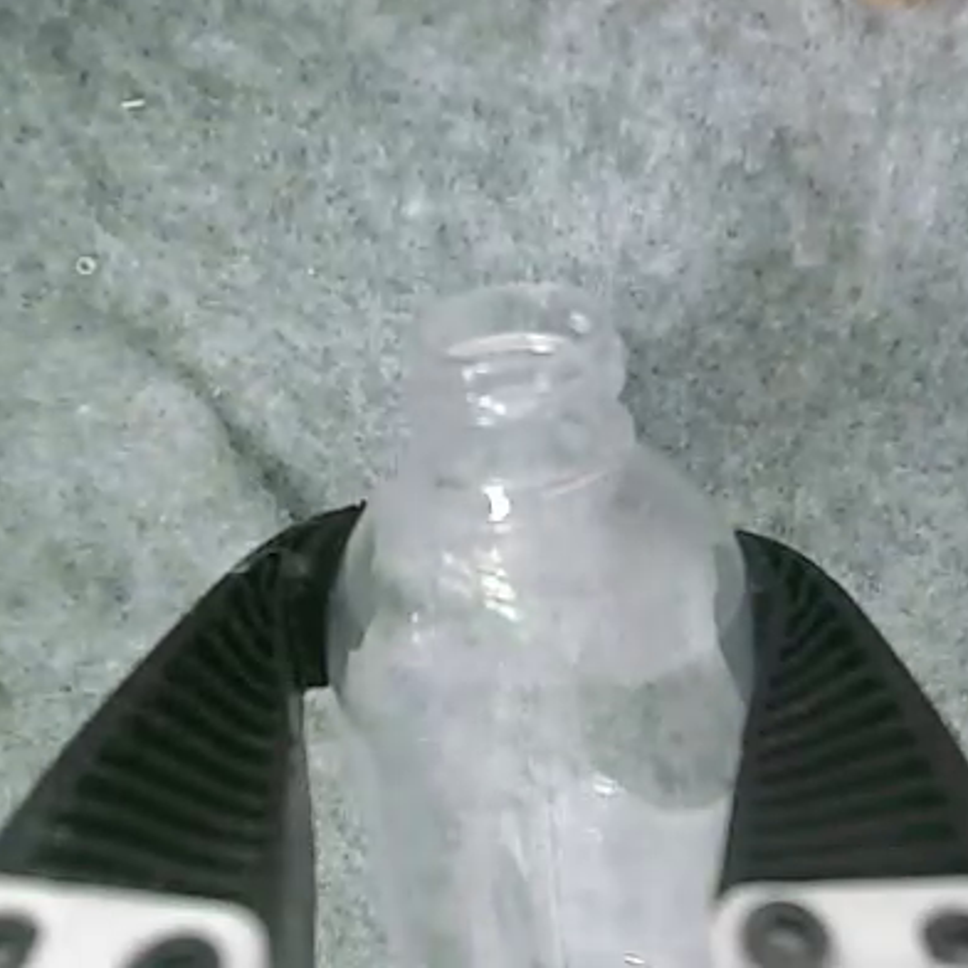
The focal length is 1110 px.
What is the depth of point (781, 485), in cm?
17.3
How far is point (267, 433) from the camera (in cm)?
16.7
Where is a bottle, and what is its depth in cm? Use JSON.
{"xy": [542, 660], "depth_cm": 11.4}
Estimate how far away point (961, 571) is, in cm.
17.7
